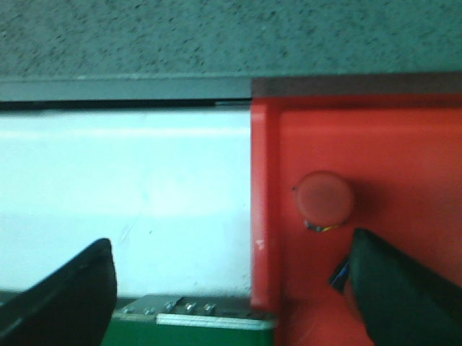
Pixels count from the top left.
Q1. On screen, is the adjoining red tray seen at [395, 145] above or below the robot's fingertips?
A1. above

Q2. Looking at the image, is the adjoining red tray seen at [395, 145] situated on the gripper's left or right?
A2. right

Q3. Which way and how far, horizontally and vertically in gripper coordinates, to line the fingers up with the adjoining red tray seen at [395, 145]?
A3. right 136 mm / down 20 mm

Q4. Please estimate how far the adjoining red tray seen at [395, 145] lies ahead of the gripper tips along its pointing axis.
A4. roughly 192 mm

